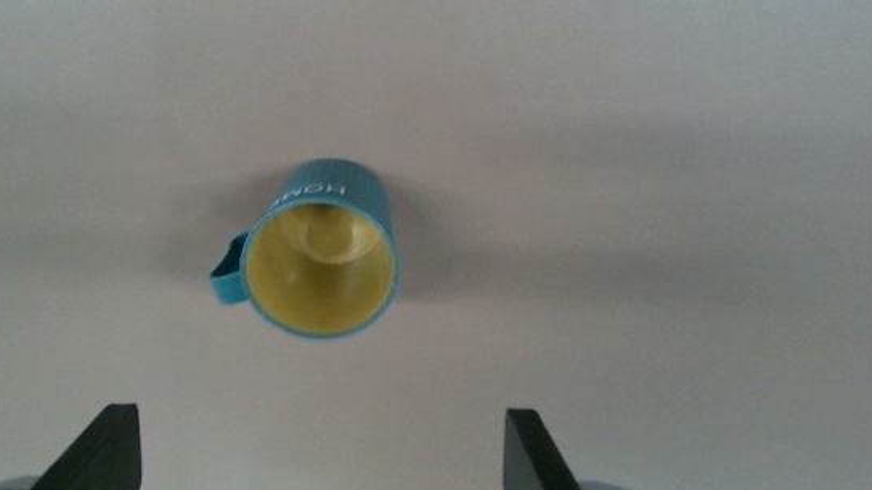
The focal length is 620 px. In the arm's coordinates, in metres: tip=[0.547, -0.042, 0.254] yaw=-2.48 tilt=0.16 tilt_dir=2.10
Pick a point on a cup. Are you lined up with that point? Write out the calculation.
Cup: at (317, 265)
Going straight down, the gripper lands at: (356, 178)
Error right in the image ≈ -0.028 m
Error up in the image ≈ -0.061 m
Image right, in the arm's axes = (cos(yaw), sin(yaw)) = (cos(-2.48), sin(-2.48)) = (-0.789, -0.614)
Image up, in the arm's axes = (-sin(yaw), cos(yaw)) = (0.614, -0.789)
Move = error right × image right + error up × image up = -0.028 × (-0.789, -0.614) + (-0.061) × (0.614, -0.789) = (-0.015, 0.065) m
New position = tip + move = (0.547, -0.042) + (-0.015, 0.065) = (0.532, 0.023) m
Length of the move = √((-0.015)² + 0.065²) = 0.067 m
Lined up (within 0.02 m)? 0.067 ≥ 0.02, so no
